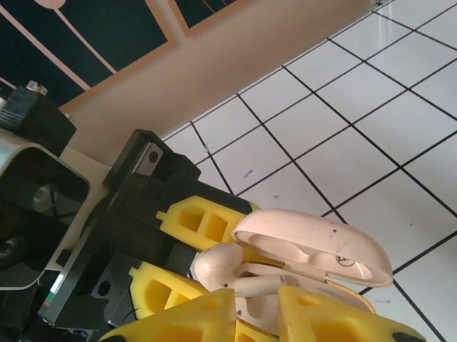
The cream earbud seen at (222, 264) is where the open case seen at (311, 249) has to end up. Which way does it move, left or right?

Left

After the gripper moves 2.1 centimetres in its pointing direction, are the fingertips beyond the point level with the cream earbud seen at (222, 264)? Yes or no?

Yes

